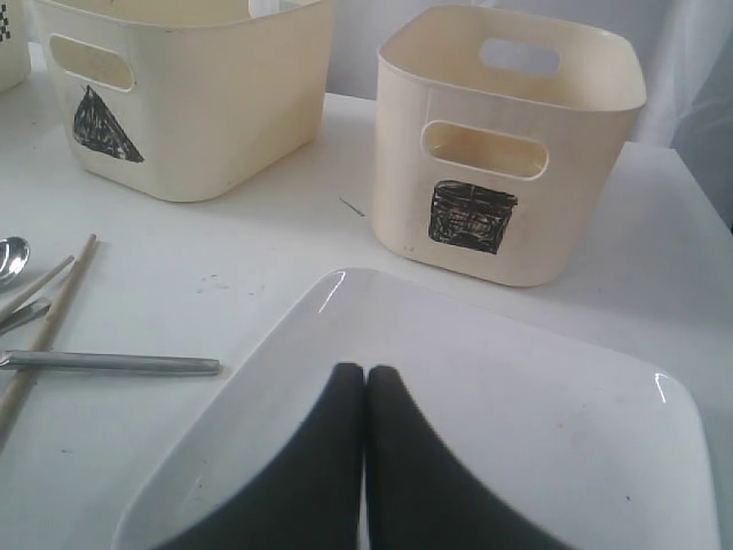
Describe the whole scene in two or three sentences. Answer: A white tray sits on a light-coloured table, with the dark gripper fingers in front of it. Cream-coloured bins with handle cutouts and black markings stand behind it. Metal utensils and thin wooden sticks lie on the left side of the table.
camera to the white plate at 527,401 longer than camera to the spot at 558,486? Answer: Yes
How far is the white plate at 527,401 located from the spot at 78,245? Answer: 13.1 inches
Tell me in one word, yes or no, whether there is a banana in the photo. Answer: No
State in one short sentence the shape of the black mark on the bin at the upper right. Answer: The black mark is roughly square.
